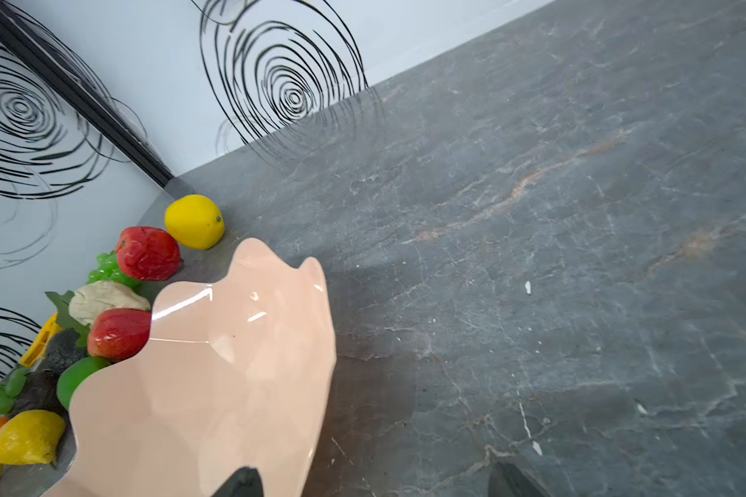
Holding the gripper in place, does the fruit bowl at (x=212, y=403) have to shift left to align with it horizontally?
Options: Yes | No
No
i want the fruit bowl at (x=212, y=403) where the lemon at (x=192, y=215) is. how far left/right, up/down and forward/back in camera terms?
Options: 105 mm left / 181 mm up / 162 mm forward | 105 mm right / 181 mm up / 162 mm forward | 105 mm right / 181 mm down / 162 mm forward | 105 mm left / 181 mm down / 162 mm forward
105 mm left / 181 mm up / 162 mm forward
